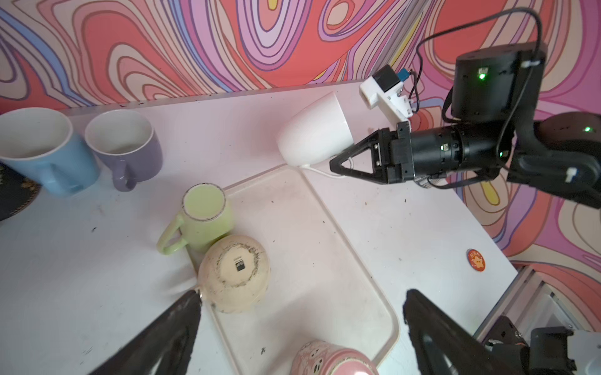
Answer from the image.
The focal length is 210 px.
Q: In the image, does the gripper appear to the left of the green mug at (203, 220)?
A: No
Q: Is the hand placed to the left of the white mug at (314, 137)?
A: Yes
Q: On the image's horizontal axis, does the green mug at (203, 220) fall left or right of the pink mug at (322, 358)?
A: Left
